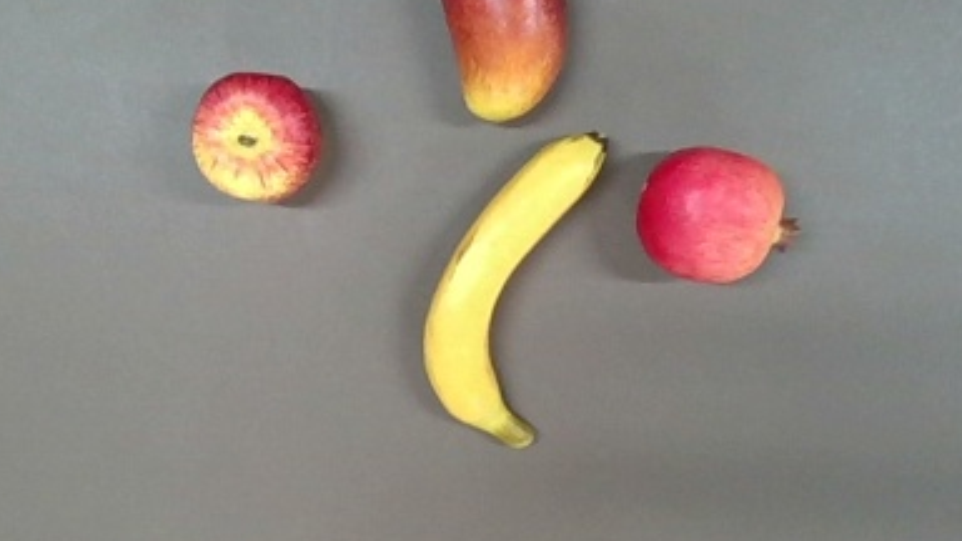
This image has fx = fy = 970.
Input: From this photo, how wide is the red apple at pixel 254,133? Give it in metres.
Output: 0.067
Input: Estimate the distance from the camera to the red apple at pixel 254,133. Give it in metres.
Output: 0.523
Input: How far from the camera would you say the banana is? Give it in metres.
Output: 0.546
